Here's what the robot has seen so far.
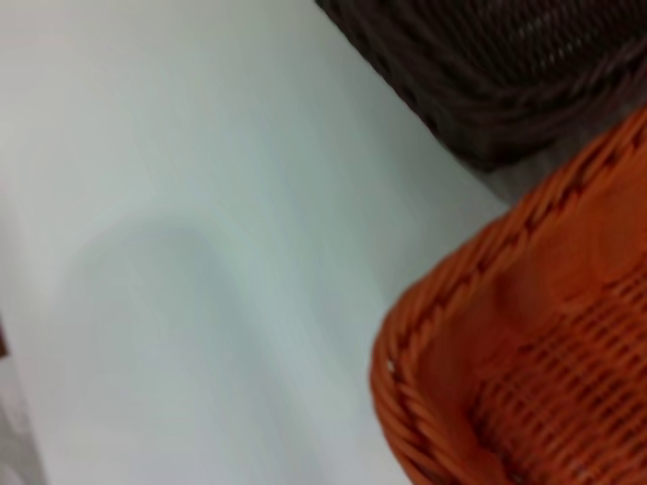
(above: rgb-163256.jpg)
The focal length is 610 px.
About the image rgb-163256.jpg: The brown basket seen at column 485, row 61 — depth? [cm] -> 31.0
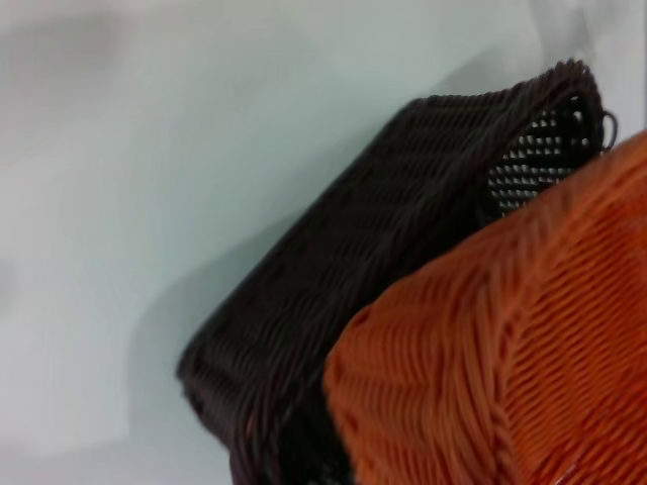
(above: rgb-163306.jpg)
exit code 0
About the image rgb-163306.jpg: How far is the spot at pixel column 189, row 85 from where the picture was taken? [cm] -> 27.9
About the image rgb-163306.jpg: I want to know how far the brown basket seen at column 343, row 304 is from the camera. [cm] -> 26.0
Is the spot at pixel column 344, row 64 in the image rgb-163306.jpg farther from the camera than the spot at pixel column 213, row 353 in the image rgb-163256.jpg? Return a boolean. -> True
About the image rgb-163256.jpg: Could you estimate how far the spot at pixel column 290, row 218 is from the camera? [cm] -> 29.5
